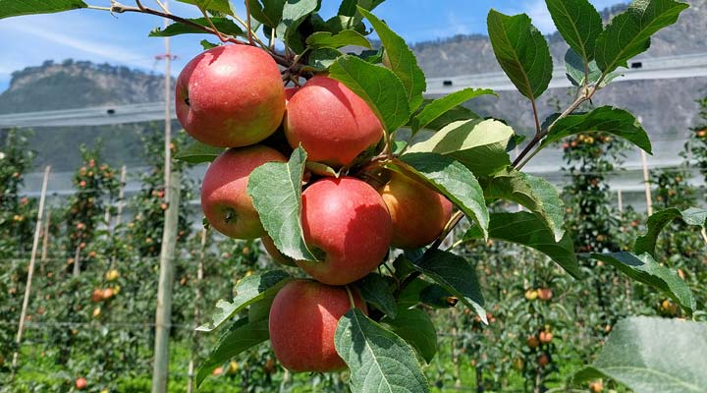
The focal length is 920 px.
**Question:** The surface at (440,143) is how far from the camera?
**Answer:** 70.9 cm.

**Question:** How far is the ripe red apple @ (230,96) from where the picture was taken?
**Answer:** 66.3 cm.

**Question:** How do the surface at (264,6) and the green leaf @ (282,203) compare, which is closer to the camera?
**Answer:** The green leaf @ (282,203).

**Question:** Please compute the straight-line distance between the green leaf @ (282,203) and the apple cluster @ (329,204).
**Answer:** 4.8 cm.

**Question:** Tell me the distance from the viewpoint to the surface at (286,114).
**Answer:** 69.5 cm.

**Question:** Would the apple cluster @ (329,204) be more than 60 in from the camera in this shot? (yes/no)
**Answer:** No.

